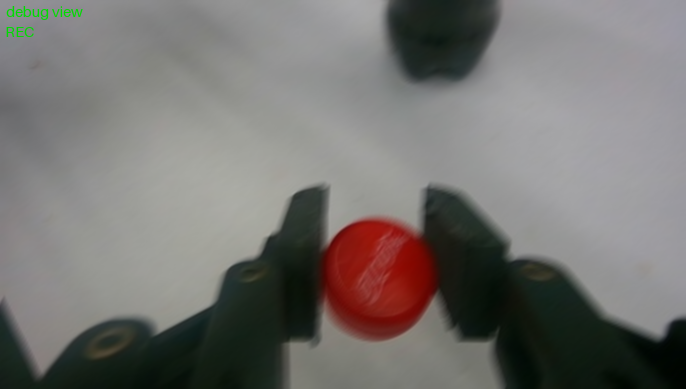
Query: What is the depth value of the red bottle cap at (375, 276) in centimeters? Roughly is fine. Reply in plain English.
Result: Somewhere near 8 cm.
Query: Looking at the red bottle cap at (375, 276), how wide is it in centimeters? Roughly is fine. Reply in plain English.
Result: Approximately 3 cm.
